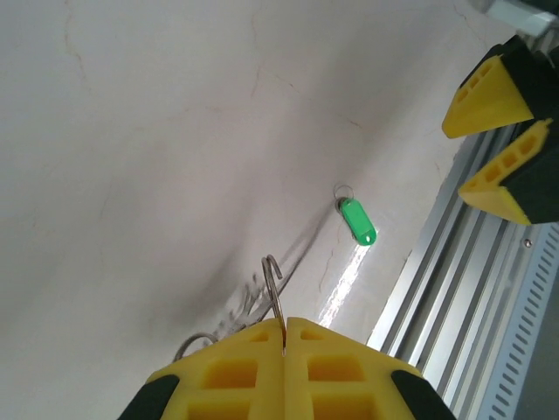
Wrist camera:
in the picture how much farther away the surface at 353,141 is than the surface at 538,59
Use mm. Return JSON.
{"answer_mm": 117}

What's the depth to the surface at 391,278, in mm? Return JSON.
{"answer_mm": 329}

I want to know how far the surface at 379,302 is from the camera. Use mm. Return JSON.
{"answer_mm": 319}

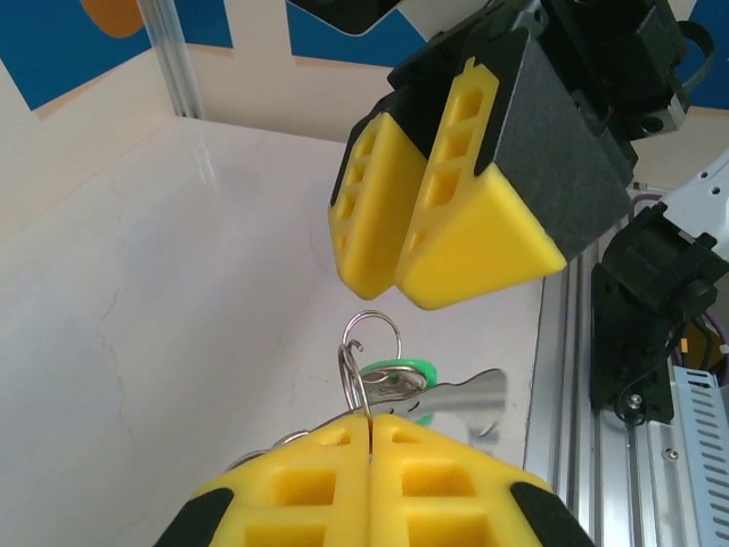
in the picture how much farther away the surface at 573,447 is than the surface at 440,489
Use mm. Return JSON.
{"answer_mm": 329}

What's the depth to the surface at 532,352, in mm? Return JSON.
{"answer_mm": 470}

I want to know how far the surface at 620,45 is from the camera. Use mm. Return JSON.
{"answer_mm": 117}

